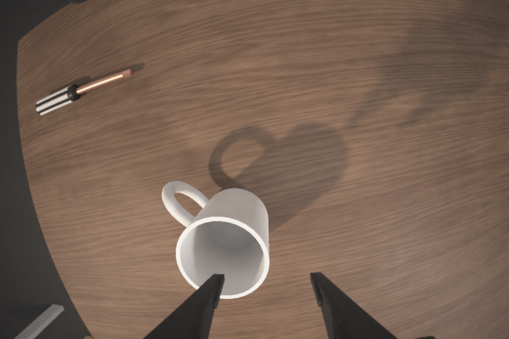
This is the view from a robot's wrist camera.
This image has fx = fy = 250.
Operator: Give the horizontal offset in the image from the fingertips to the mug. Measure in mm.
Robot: The lateral offset of the mug from the gripper fingertips is 46 mm left.
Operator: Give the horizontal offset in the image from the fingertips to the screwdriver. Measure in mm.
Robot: The lateral offset of the screwdriver from the gripper fingertips is 220 mm left.
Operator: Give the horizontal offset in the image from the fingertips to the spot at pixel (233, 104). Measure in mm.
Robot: The lateral offset of the spot at pixel (233, 104) from the gripper fingertips is 32 mm left.
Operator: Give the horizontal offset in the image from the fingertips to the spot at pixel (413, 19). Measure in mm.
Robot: The lateral offset of the spot at pixel (413, 19) from the gripper fingertips is 175 mm right.
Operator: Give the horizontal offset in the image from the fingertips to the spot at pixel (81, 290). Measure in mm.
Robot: The lateral offset of the spot at pixel (81, 290) from the gripper fingertips is 277 mm left.
